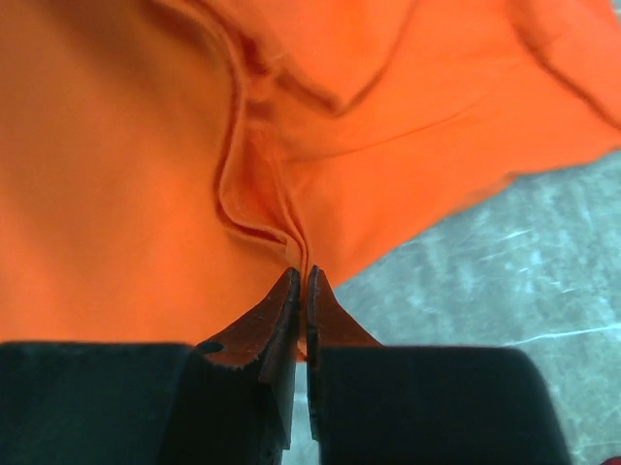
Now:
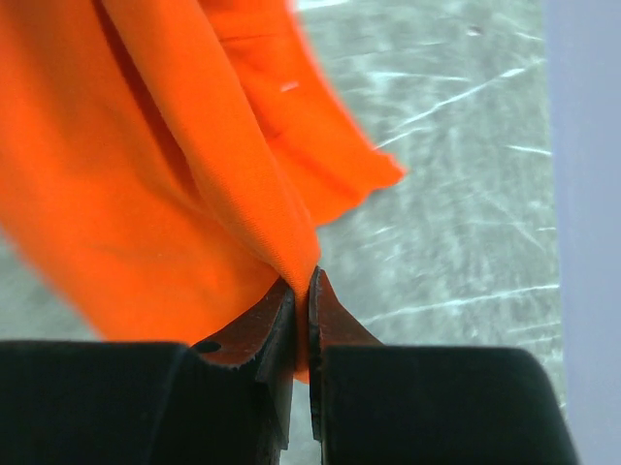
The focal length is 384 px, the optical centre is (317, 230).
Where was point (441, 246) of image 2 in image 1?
[601, 251]
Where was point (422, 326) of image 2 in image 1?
[571, 356]
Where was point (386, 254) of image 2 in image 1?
[520, 264]
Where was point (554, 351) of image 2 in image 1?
out of view
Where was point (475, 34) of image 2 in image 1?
out of view
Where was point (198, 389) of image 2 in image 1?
on the gripper
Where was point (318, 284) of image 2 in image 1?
on the gripper
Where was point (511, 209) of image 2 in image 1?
out of view
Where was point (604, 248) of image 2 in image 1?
out of view
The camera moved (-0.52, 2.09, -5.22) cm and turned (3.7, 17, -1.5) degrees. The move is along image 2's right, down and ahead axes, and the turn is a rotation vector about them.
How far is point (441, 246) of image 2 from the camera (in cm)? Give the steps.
Same point in image 1: (601, 251)
Lens distortion: small
Corrected for the turn = (601, 251) rotated by (-3.7, -17, 1.5) degrees = (453, 276)
Disparity in y = 276 − 246 = 30 px
Pixels from centre = 276 − 230 = 46 px
Depth = (focal length × move down − pixels from centre × move ahead) ÷ disparity = (384 × 2.09 − 46 × (-5.22)) ÷ 30 = (802.56 − (-240.12)) ÷ 30 = 1042.68 ÷ 30 = 34.8 cm
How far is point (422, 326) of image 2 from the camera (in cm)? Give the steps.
Same point in image 1: (571, 356)
Lens distortion: small
Corrected for the turn = (571, 356) rotated by (-3.7, -17, 1.5) degrees = (431, 370)
Disparity in y = 370 − 326 = 44 px
Pixels from centre = 370 − 230 = 140 px
Depth = (focal length × move down − pixels from centre × move ahead) ÷ disparity = (384 × 2.09 − 140 × (-5.22)) ÷ 44 = (802.56 − (-730.8)) ÷ 44 = 1533.36 ÷ 44 = 34.8 cm
